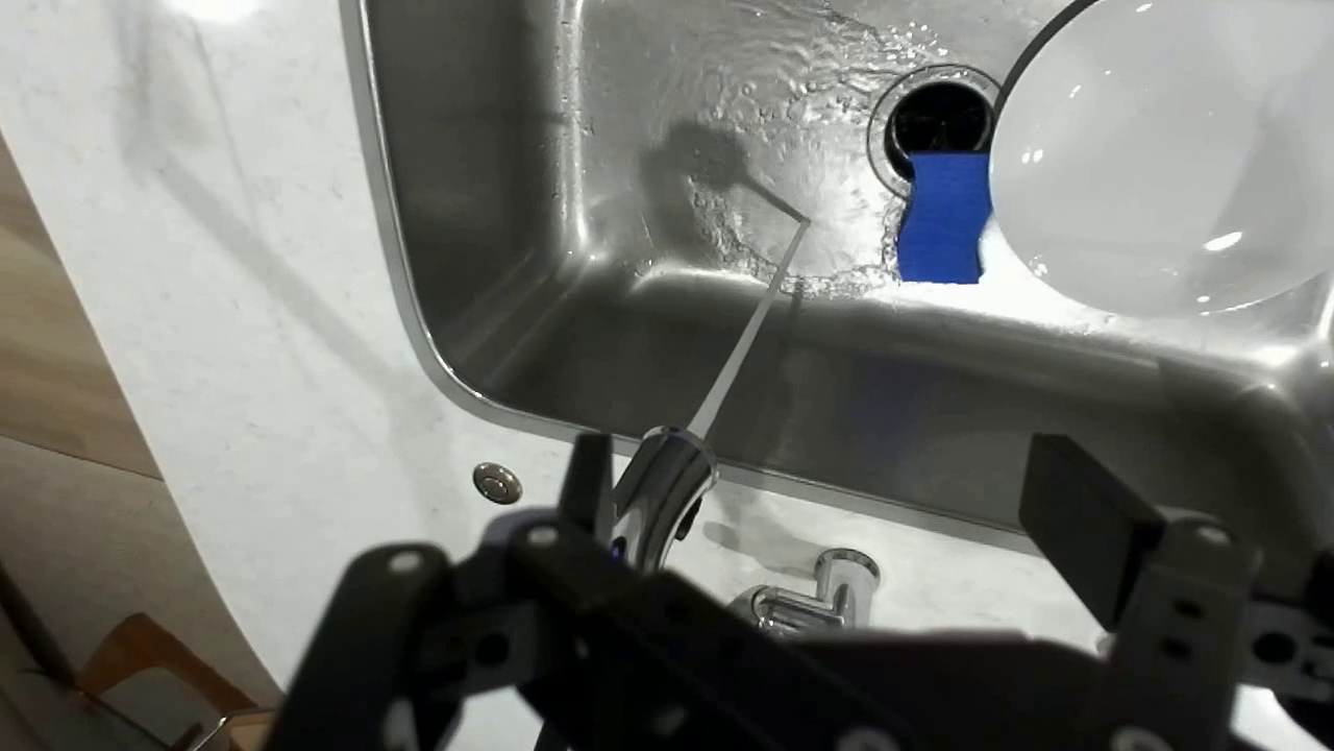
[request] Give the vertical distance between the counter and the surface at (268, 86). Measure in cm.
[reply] 0.0 centimetres.
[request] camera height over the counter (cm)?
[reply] 43.2 centimetres.
